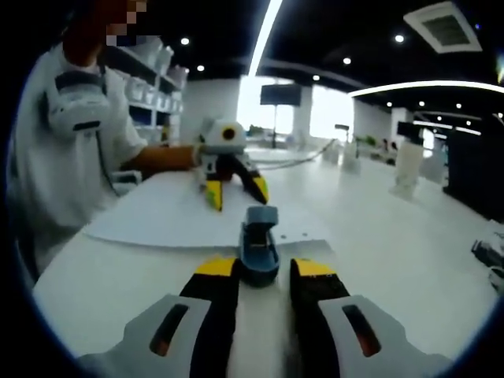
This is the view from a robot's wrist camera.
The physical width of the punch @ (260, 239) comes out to 2.5 cm.
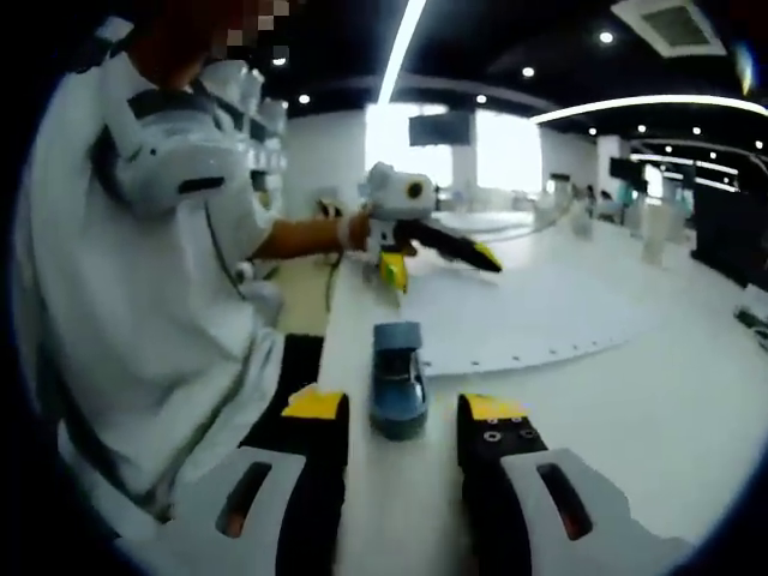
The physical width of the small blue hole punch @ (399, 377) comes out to 2.4 cm.
